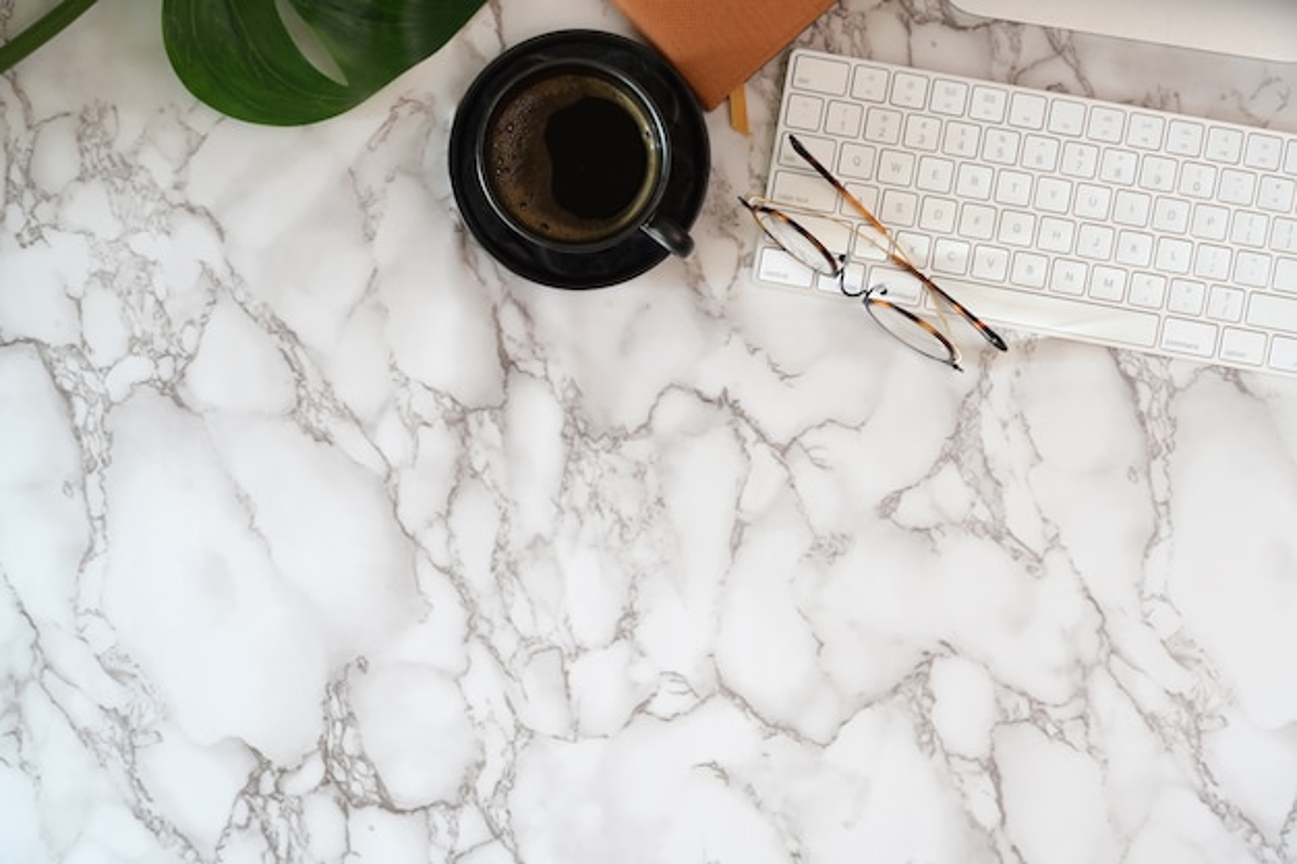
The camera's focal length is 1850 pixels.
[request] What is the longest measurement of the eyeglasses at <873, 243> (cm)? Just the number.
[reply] 14.2
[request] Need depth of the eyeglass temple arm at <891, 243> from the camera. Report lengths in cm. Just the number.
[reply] 85.6
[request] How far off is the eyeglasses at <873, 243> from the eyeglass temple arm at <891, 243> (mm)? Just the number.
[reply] 9
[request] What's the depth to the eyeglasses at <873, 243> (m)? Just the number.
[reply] 0.855
